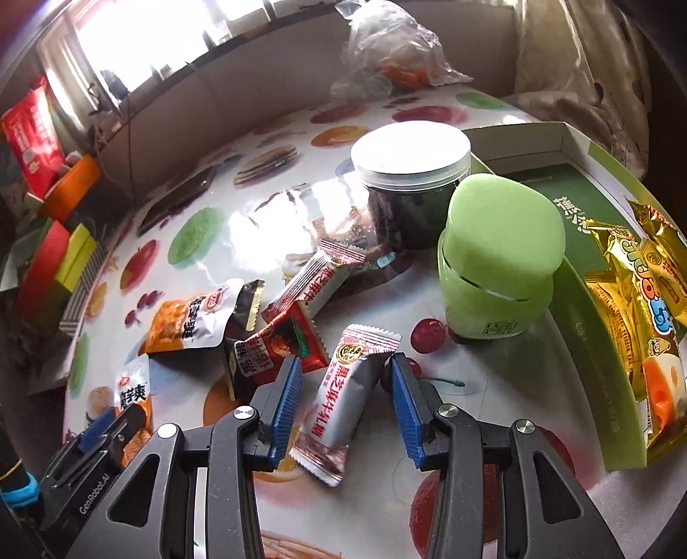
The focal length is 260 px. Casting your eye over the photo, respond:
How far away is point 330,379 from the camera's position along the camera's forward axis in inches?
4.31

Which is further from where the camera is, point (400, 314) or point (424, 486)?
point (400, 314)

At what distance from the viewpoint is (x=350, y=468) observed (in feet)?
0.35

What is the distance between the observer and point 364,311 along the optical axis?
15.0 cm

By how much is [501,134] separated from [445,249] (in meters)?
0.17

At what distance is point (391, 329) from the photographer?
0.455ft

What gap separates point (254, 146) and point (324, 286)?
35.9cm

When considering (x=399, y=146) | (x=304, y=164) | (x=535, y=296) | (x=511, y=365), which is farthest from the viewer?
(x=304, y=164)

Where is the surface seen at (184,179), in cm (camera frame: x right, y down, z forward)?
(-31.0, -22.2, 41.8)

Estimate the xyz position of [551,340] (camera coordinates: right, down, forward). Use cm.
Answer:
(11.0, 2.5, 10.6)

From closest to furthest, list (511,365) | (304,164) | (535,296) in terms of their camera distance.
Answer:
(535,296) → (511,365) → (304,164)

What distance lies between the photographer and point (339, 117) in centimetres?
34.7

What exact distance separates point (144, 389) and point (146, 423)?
33 mm

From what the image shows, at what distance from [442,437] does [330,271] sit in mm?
108

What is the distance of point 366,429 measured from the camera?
11.4 centimetres

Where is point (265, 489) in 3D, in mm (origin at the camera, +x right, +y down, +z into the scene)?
(-41, 104, 107)

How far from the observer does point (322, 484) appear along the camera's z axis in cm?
10.4

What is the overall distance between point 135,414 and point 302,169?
0.28 metres

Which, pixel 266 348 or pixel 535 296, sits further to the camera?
pixel 266 348

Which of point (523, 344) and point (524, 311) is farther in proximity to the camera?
point (523, 344)

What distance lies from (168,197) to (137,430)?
0.40m

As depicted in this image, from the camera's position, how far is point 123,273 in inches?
11.52

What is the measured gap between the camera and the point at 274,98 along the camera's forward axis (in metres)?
0.43
